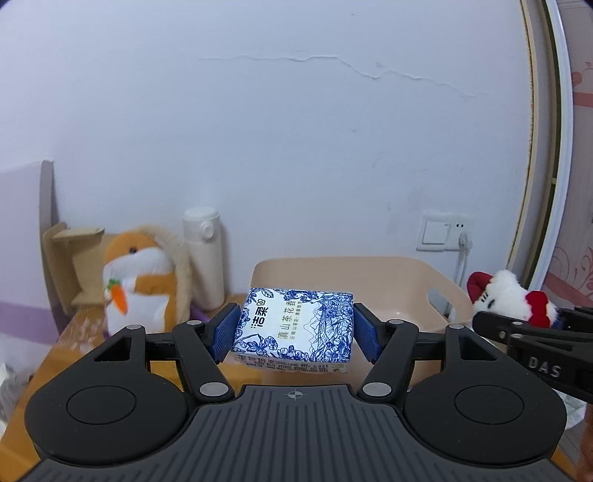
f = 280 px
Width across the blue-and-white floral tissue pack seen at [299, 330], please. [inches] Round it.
2

